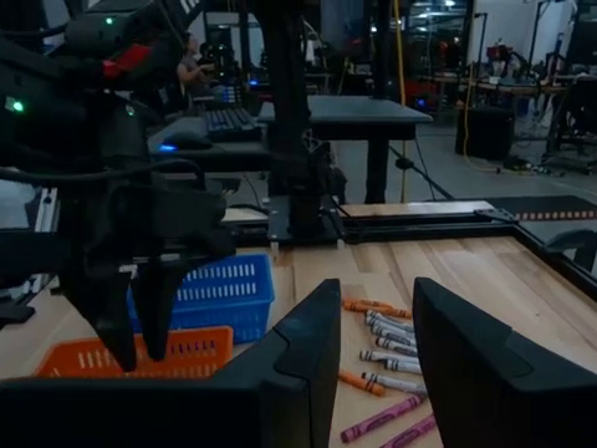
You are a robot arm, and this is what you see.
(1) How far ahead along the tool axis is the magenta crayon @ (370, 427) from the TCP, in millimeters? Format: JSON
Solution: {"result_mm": 163}
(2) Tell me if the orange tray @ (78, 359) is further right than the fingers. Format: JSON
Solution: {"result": false}
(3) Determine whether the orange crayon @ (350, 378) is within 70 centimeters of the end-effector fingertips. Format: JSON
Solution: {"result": true}
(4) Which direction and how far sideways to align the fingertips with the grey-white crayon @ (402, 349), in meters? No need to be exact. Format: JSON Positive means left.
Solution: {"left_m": -0.06}
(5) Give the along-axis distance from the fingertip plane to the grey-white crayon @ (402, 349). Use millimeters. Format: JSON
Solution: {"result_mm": 263}
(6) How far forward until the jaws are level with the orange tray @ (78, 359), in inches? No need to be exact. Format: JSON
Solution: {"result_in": 8}
